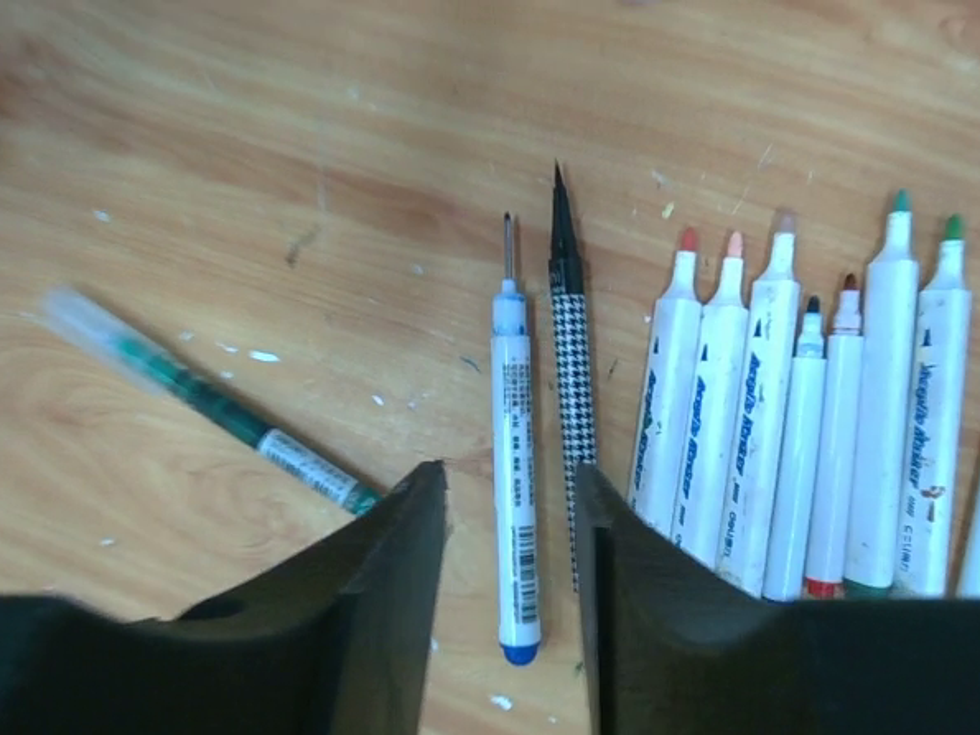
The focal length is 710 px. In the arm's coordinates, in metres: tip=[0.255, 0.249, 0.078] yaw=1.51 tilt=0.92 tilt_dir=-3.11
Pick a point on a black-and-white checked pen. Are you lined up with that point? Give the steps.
Black-and-white checked pen: at (565, 259)
Going straight down, the gripper lands at: (539, 469)
Offset right in the image ~ 0.009 m
Offset up in the image ~ 0.058 m
Image right, in the arm's axes = (cos(yaw), sin(yaw)) = (cos(1.51), sin(1.51)) = (0.061, 0.998)
Image up, in the arm's axes = (-sin(yaw), cos(yaw)) = (-0.998, 0.061)
Move = offset right * image right + offset up * image up = 0.009 * (0.061, 0.998) + 0.058 * (-0.998, 0.061) = (-0.057, 0.013) m
New position = tip + move = (0.255, 0.249) + (-0.057, 0.013) = (0.198, 0.262) m
Length of the move = sqrt((-0.057)**2 + 0.013**2) = 0.058 m
Lined up (within 0.02 m)? 0.058 >= 0.02, so no
